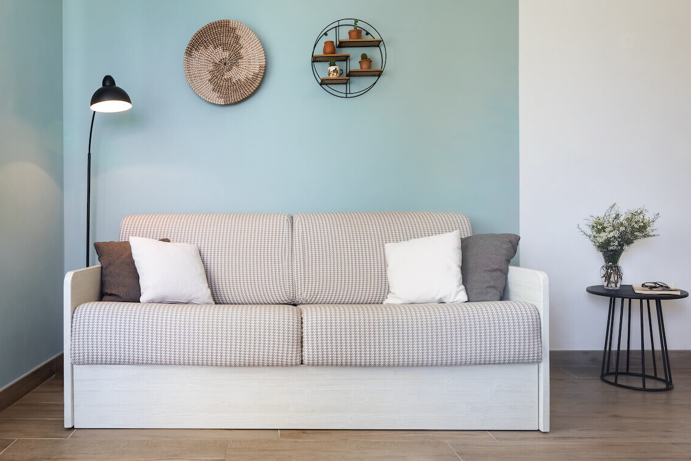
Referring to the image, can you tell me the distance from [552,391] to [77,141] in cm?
286

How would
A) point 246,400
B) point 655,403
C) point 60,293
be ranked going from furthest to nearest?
point 60,293 → point 655,403 → point 246,400

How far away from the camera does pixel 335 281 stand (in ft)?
7.99

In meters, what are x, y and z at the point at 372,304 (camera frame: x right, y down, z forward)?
(0.13, 0.35, 2.37)

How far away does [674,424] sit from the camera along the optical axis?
6.71ft

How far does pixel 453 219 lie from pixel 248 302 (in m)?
1.13

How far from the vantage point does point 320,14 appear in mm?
2785

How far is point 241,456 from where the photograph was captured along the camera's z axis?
172 centimetres

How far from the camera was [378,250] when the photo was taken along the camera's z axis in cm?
248

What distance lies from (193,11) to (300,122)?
87 centimetres

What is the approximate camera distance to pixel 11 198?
2.25 m

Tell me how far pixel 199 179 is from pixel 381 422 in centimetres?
166

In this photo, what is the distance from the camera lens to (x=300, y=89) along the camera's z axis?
280 centimetres

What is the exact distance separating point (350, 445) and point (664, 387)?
1738mm

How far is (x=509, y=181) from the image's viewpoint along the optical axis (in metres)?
2.87

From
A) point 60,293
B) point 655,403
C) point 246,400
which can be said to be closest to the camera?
point 246,400

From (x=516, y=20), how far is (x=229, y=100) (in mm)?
1715

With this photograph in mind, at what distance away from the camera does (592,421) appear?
2058mm

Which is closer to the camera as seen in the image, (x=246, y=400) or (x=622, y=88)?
(x=246, y=400)

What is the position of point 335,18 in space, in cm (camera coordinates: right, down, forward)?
(-6, -120, 279)

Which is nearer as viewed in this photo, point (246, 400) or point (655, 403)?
point (246, 400)

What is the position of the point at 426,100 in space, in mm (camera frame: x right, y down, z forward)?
(465, -745, 2828)
